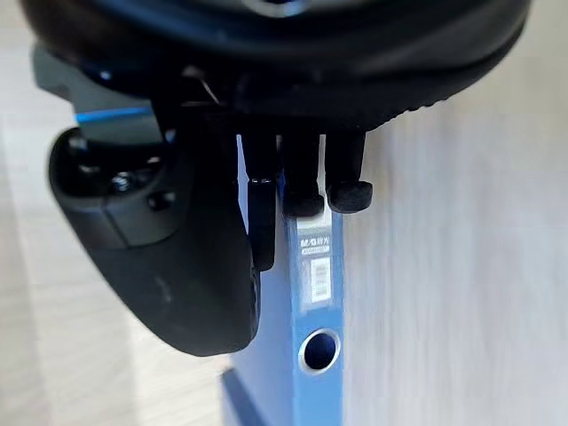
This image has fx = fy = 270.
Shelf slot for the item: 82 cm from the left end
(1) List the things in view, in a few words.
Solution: Black robotic hand, blue binder, pale surface
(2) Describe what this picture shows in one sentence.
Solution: A black robotic hand reaches down over a blue binder with a white label and a round finger hole, with a pale surface behind it.
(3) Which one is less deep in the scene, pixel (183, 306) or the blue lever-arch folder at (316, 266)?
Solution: Pixel (183, 306).
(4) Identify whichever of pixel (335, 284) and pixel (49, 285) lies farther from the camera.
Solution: Pixel (49, 285).
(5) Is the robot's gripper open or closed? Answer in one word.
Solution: Closed
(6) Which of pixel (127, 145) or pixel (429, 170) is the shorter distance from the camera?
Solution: Pixel (127, 145).
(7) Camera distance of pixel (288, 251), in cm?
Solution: 13.0 centimeters.
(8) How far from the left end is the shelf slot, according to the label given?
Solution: 82 cm
